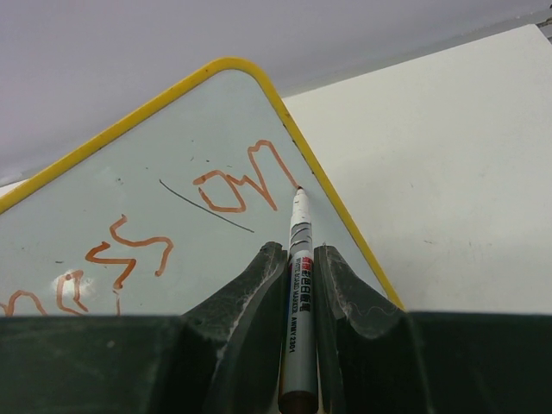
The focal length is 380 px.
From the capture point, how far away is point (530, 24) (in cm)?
38.6

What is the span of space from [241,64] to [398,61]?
348mm

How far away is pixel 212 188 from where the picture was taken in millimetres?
186

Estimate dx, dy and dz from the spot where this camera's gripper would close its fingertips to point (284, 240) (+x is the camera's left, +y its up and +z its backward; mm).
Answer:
(5, 0, -52)

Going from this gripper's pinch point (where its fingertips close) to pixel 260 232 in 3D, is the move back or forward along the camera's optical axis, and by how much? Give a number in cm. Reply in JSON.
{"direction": "forward", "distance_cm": 4.9}

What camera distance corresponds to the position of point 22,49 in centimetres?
46.8

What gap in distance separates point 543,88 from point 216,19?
35.4 centimetres

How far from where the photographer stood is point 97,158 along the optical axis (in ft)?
0.564

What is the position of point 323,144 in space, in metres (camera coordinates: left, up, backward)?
(-0.053, 0.068, -0.407)

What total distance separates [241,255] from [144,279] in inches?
1.97

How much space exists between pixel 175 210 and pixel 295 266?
8.2 centimetres

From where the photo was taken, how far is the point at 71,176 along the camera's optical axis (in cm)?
17.3

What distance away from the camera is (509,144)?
1.051 feet

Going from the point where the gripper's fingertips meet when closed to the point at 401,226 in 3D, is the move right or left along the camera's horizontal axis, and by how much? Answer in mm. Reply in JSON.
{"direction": "right", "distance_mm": 100}

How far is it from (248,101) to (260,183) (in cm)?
4.0

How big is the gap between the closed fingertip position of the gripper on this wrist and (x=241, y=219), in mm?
53

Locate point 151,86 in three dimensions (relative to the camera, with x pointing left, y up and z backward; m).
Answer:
(0.164, 0.160, -0.510)

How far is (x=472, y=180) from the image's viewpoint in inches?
12.44

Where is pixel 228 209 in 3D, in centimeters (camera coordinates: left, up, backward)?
(2.3, -0.1, -19.1)

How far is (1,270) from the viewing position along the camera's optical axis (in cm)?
18.1

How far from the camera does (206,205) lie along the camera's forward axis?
0.617ft

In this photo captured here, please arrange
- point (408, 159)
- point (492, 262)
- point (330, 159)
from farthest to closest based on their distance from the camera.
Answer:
point (330, 159), point (408, 159), point (492, 262)

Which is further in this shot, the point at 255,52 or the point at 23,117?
the point at 23,117

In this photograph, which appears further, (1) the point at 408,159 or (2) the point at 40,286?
(1) the point at 408,159

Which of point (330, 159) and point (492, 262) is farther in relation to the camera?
point (330, 159)

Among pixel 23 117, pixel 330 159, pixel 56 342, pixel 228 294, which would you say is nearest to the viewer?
pixel 56 342

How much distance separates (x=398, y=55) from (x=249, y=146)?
359mm
